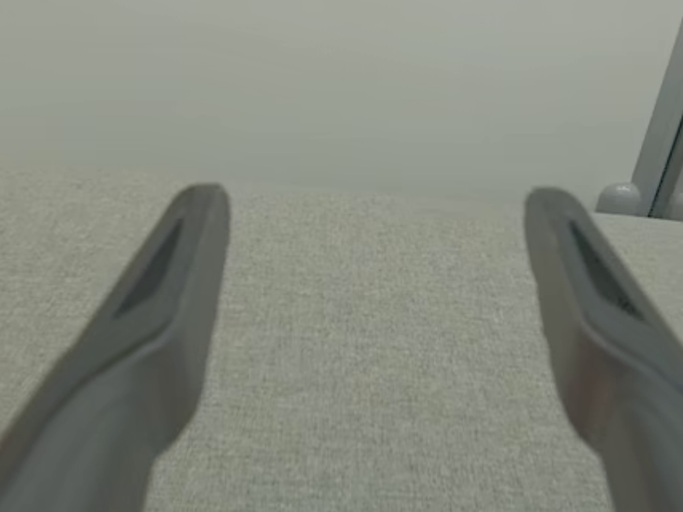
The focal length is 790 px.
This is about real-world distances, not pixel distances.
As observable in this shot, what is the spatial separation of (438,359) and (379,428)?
4.5 cm

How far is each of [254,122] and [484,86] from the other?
213 millimetres

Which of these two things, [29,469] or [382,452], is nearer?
[29,469]

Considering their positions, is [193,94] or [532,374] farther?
[193,94]

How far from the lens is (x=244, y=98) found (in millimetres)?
705

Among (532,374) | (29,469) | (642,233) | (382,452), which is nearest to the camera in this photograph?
(29,469)

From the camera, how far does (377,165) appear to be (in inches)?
28.88

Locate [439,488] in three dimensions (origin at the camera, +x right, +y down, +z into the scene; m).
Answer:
(0.032, 0.074, 0.259)

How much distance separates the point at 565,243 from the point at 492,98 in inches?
24.44

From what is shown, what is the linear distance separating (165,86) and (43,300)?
1.376 feet

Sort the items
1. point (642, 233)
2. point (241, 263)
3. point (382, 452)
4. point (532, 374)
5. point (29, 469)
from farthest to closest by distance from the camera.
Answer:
point (642, 233)
point (241, 263)
point (532, 374)
point (382, 452)
point (29, 469)

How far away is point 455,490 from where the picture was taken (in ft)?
0.848

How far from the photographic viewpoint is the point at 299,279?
0.351 m

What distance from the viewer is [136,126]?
2.398 ft

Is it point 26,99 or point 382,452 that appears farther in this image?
point 26,99

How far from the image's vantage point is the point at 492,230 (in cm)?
40.6

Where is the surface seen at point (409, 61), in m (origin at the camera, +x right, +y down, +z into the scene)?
(0.060, -0.172, 0.672)

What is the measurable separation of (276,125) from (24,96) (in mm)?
232

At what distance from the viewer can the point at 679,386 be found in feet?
0.240

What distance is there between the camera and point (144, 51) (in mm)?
687

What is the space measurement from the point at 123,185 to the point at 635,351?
0.384 m

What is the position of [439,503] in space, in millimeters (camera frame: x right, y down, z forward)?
(31, 77, 254)

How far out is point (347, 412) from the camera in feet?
0.933
